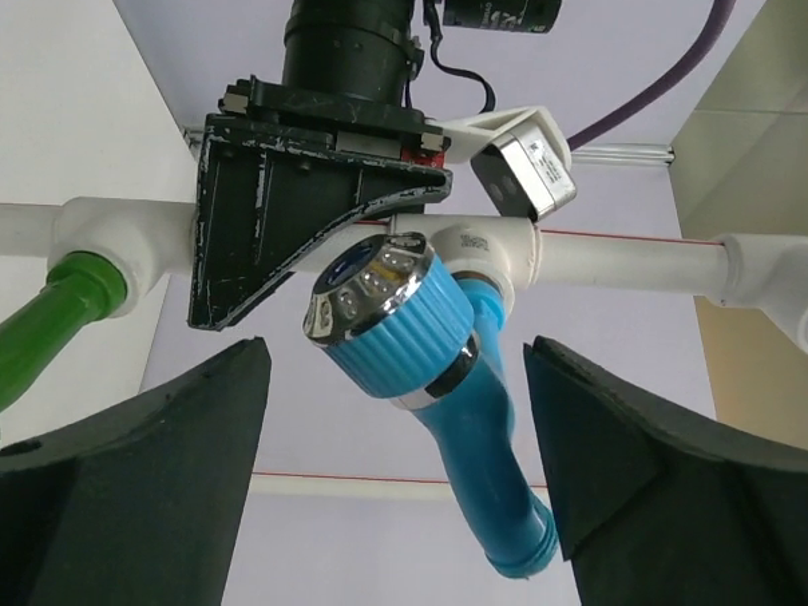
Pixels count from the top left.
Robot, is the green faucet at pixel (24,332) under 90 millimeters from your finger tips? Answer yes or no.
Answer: No
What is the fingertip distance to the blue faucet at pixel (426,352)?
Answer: 2.5 centimeters in a straight line.
